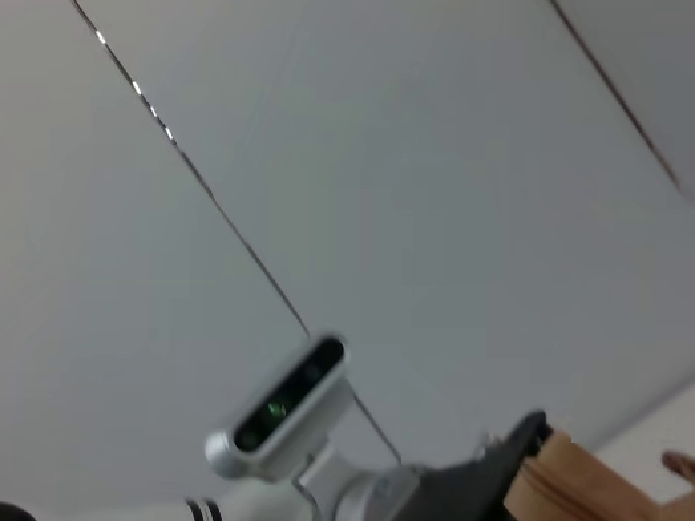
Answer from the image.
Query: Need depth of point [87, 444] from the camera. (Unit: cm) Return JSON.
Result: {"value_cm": 82}
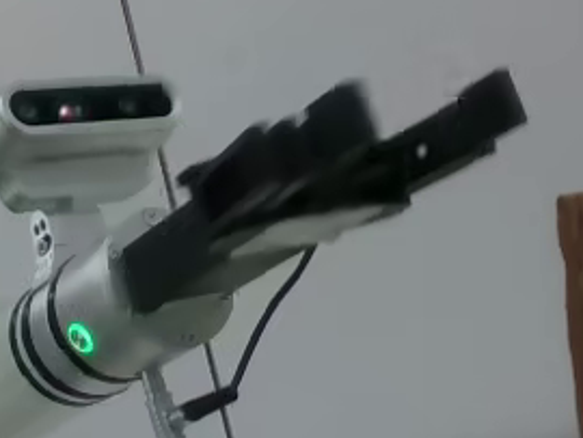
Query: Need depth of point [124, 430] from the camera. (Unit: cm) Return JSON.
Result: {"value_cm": 87}
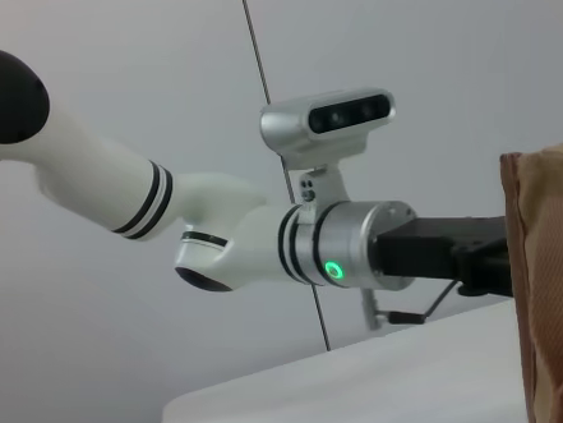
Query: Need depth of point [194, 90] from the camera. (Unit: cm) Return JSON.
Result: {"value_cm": 87}
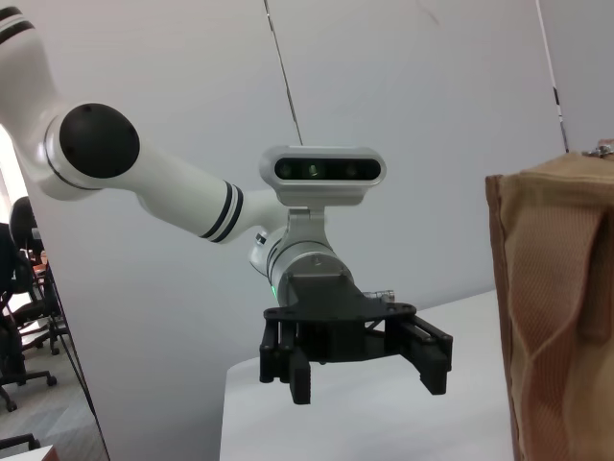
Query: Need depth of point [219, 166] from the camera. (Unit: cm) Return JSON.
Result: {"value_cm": 86}
